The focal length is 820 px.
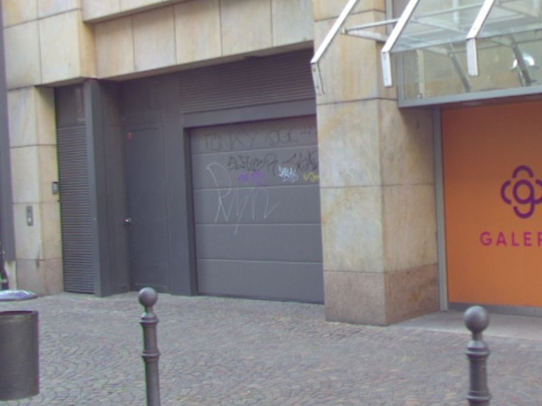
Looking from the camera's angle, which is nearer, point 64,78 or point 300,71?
point 300,71

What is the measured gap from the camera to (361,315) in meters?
8.61

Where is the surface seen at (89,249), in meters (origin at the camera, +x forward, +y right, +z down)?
(12.66, -2.64, 0.67)

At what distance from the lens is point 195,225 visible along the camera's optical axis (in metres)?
11.7

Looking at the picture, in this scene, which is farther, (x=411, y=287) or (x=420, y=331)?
(x=411, y=287)

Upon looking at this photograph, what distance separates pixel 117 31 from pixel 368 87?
15.3 ft

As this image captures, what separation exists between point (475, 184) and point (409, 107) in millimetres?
1104

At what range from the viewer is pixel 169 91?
1170 centimetres

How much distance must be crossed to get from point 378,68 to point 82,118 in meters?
5.78

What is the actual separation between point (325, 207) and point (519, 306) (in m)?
2.70

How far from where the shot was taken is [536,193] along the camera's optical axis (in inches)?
325

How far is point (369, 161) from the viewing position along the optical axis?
848 cm

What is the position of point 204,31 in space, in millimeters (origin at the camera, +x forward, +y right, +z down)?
(10558, -803, -2110)

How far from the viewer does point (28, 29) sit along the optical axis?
12.8 meters

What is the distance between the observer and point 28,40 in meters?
12.8

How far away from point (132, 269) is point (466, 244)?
18.3 ft

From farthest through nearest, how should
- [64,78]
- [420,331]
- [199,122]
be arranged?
[64,78]
[199,122]
[420,331]

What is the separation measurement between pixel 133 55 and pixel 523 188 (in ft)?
19.1

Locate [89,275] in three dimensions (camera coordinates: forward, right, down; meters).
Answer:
(12.74, -2.66, 1.05)

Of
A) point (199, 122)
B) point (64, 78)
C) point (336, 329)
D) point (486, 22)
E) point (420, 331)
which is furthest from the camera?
point (64, 78)

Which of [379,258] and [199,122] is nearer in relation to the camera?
[379,258]

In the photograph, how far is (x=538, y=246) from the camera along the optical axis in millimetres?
8287

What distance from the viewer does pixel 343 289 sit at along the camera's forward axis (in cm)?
878
